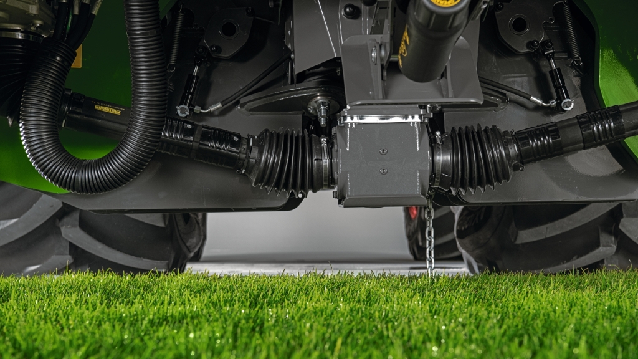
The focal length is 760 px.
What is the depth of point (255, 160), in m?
2.026
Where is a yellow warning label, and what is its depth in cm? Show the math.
Position in the image: (404, 46)
Edges: (400, 67), (407, 25)
Size in the image = √((407 - 400)² + (67 - 25)²) = 43 px
Physical size ≈ 9.6 cm
Depth = focal length × physical size / size in the image = 760 × 9.6 / 43 = 169.7 cm
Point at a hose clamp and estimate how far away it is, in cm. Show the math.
Position in the image: (437, 158)
Edges: (437, 131), (437, 186)
Size in the image = 186 - 131 = 55 px
Physical size ≈ 14.4 cm
Depth = focal length × physical size / size in the image = 760 × 14.4 / 55 = 199.0 cm
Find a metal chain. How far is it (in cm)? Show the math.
Position in the image: (430, 236)
Edges: (429, 193), (430, 275)
Size in the image = √((430 - 429)² + (275 - 193)²) = 82 px
Physical size ≈ 23.5 cm
Depth = focal length × physical size / size in the image = 760 × 23.5 / 82 = 217.8 cm
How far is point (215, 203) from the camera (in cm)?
223.1
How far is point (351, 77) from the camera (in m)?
1.834
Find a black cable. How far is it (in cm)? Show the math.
Position in the image: (255, 80)
Edges: (222, 106), (290, 53)
Size in the image = √((290 - 222)² + (106 - 53)²) = 86 px
Physical size ≈ 25.4 cm
Depth = focal length × physical size / size in the image = 760 × 25.4 / 86 = 224.5 cm
